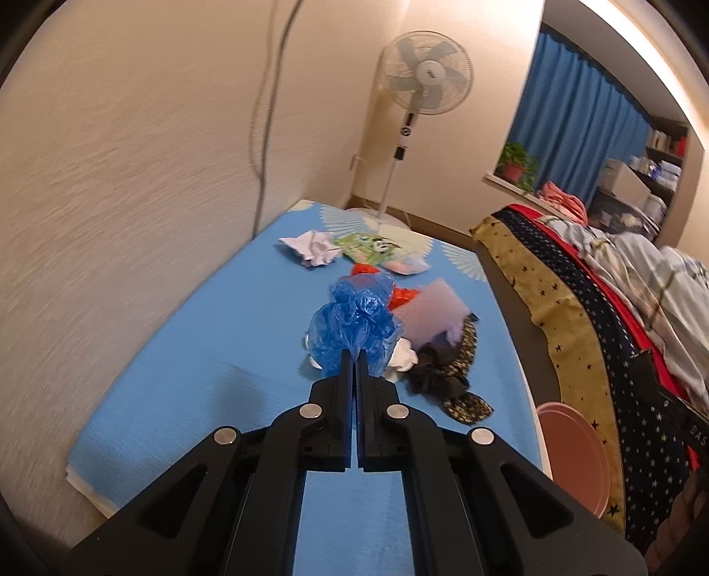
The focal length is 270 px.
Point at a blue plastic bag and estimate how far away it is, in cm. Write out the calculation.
Location: (355, 321)
Endpoints: (310, 325), (401, 324)
Size in pixels = sqrt((401 - 310)^2 + (325 - 324)^2) = 91 px
True size: about 4.8 cm
Distance = focal length * true size / size in pixels = 270 * 4.8 / 91 = 14.2 cm
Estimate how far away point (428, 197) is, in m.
1.581
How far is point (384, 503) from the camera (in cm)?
17.8
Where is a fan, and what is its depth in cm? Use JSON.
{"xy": [424, 71], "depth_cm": 87.6}
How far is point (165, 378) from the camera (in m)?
0.207
